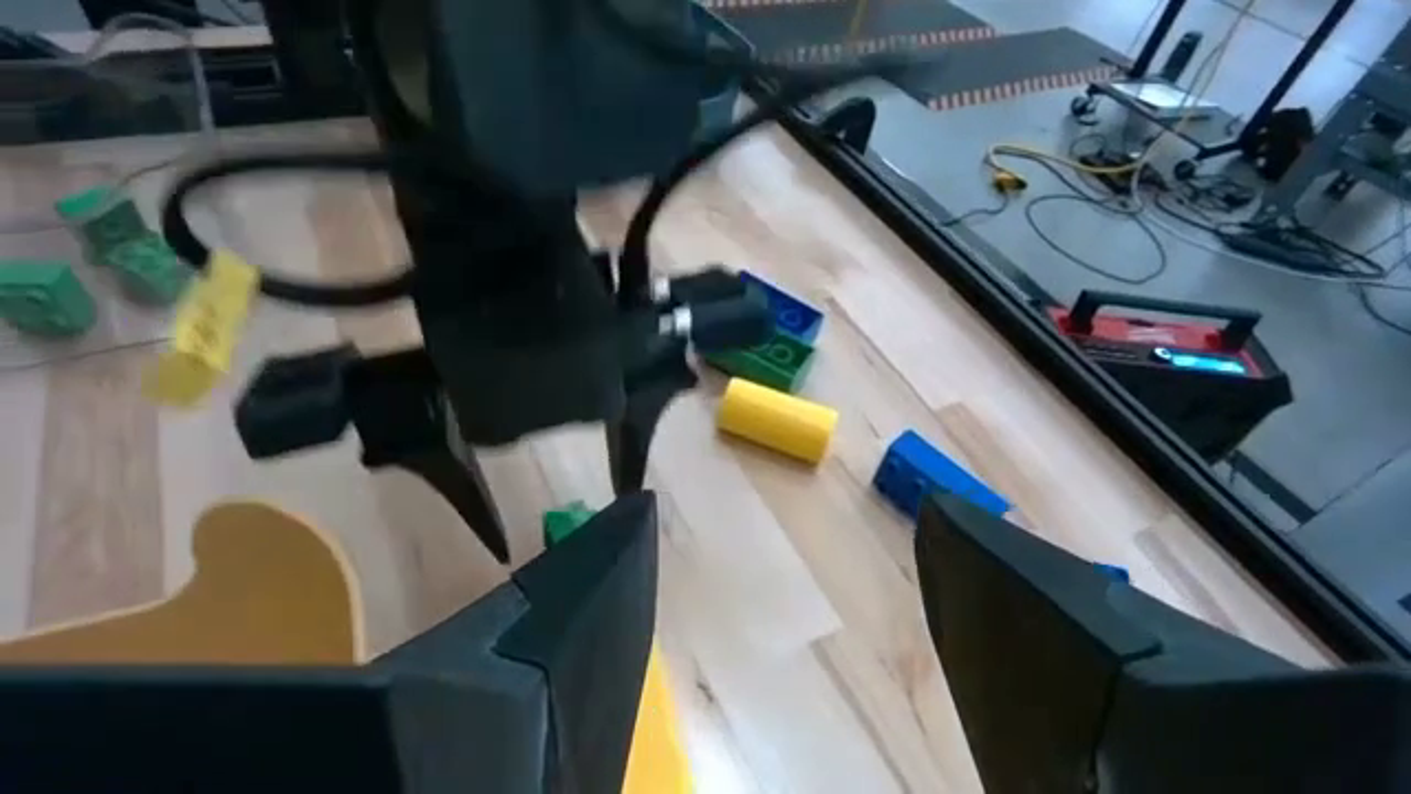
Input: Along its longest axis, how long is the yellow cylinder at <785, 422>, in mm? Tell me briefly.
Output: Probably 61 millimetres.
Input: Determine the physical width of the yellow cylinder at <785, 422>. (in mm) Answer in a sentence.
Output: I'd put it at 30 millimetres.
